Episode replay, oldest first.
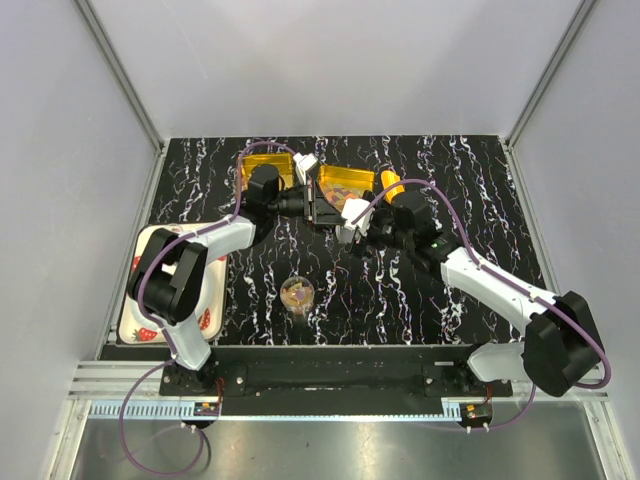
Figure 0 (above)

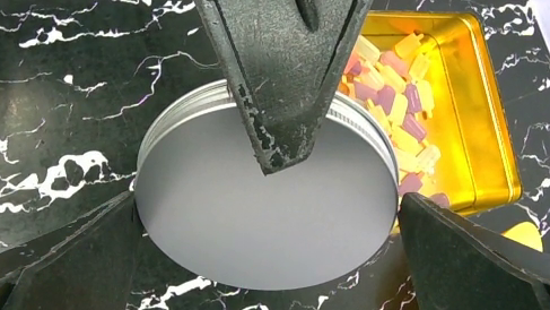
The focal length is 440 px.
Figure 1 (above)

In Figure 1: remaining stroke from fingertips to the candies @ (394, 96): 20.2 cm
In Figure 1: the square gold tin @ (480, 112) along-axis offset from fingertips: 19.4 cm
